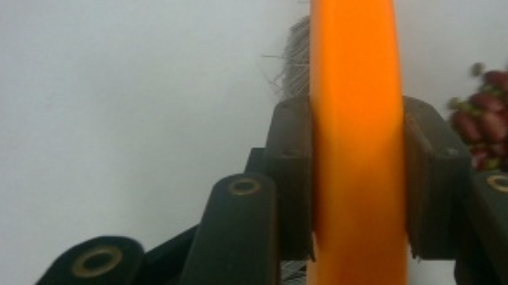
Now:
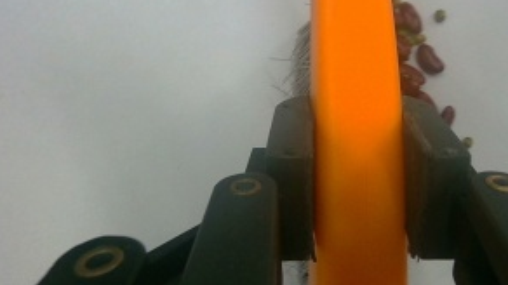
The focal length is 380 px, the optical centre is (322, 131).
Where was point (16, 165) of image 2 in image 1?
[222, 139]
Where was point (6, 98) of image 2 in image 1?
[208, 72]
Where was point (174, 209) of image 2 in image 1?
hidden
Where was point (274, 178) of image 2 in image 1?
on the gripper
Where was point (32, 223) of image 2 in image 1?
hidden
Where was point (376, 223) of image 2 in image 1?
moved
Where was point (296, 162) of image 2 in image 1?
on the gripper
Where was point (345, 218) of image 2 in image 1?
moved
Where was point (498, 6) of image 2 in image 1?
out of view
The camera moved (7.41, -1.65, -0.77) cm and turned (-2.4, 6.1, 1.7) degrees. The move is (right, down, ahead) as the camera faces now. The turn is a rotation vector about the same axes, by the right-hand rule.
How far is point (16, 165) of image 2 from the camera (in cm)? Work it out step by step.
In image 1: (222, 139)
Lens distortion: small
Corrected for the turn = (222, 139) rotated by (2.4, -6.1, -1.7) degrees = (177, 127)
Parallax in x = 177 - 16 = 161 px
Pixels from centre = 177 - 322 = -145 px
Depth = (focal length × move right - pixels from centre × move ahead) / parallax = (380 × 7.41 - (-145) × (-0.77)) / 161 = (2815.8 - 111.65) / 161 = 2704.15 / 161 = 16.8 cm
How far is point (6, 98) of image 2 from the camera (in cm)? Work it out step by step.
In image 1: (208, 72)
Lens distortion: small
Corrected for the turn = (208, 72) rotated by (2.4, -6.1, -1.7) degrees = (159, 57)
Parallax in x = 159 - 6 = 153 px
Pixels from centre = 159 - 322 = -163 px
Depth = (focal length × move right - pixels from centre × move ahead) / parallax = (380 × 7.41 - (-163) × (-0.77)) / 153 = (2815.8 - 125.51) / 153 = 2690.29 / 153 = 17.6 cm
